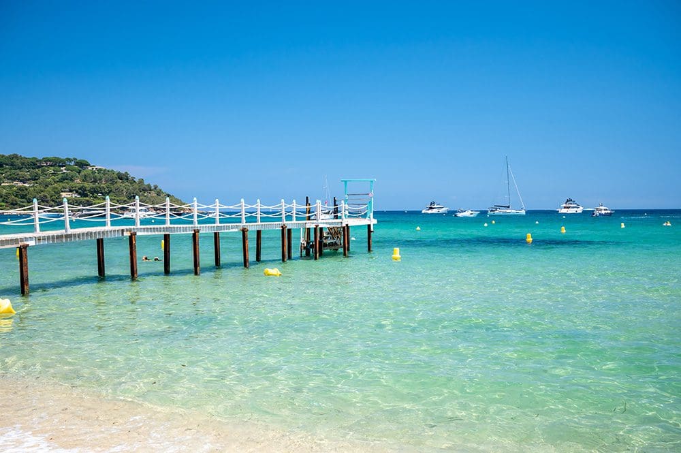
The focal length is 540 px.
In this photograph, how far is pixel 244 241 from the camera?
2895 centimetres

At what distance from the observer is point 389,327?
14781mm

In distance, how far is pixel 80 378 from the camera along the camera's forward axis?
33.4 ft

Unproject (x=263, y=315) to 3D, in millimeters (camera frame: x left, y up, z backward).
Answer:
(2313, -2694, -16359)

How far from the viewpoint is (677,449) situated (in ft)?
24.4

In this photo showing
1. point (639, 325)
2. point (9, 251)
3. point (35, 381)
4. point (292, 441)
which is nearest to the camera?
point (292, 441)

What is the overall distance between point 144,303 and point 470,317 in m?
10.8

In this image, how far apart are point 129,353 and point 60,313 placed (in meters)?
6.03

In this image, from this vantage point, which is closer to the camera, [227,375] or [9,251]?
[227,375]

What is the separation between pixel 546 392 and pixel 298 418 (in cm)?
446

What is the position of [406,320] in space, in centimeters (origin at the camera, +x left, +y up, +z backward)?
(-190, -272, -1567)

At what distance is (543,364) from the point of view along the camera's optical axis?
37.2 feet

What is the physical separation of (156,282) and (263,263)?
8.88 m

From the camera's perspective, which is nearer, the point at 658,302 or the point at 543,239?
the point at 658,302

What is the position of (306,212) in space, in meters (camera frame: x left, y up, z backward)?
(2.14, 0.91, -34.34)

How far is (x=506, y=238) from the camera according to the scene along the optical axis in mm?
61312

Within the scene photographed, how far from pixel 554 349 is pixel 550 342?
2.03ft

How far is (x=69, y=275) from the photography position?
87.3 feet

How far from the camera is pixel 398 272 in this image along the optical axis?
2802 centimetres

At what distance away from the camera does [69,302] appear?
1862 cm

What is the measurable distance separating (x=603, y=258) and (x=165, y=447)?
112 ft

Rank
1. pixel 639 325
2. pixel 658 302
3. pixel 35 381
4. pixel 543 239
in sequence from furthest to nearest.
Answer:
pixel 543 239, pixel 658 302, pixel 639 325, pixel 35 381

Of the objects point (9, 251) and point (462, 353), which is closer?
point (462, 353)
